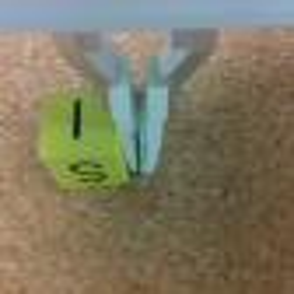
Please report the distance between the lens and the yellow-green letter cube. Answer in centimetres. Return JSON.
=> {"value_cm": 23.1}
